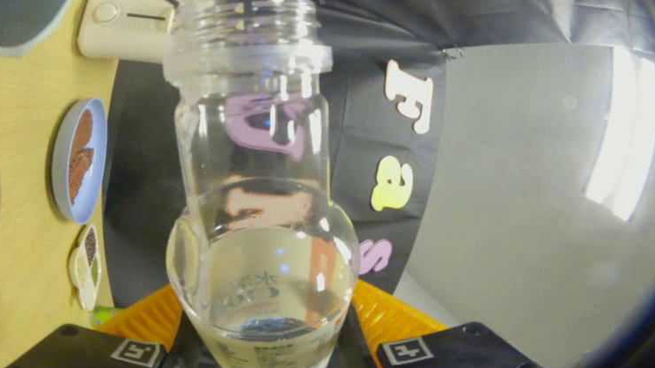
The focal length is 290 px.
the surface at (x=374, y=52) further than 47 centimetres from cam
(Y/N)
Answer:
Y.
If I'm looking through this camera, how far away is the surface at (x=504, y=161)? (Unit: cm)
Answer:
138.4 centimetres.
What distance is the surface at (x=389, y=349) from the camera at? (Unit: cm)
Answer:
7.5 centimetres.
